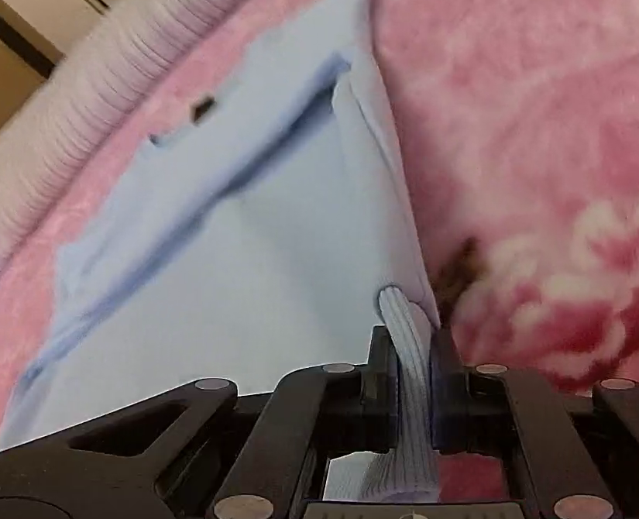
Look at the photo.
Depth-wise, point (x=159, y=62) or point (x=431, y=212): which comes first? Reply in plain English.
Answer: Point (x=431, y=212) is closer.
What distance is point (x=365, y=408) from the camera at? Reply in plain English.
Answer: Somewhere near 3.8 inches.
How far off is point (x=255, y=173) from whoever took this picture? Reply in plain English.
Answer: Close to 15.0 inches.
Give me the range from the camera to point (x=84, y=14). Reply in plain English.
Answer: Somewhere near 77.7 inches.
Which of the two, point (x=585, y=293) or point (x=443, y=91), is further from the camera? Reply in plain English.
Answer: Point (x=443, y=91) is further away.
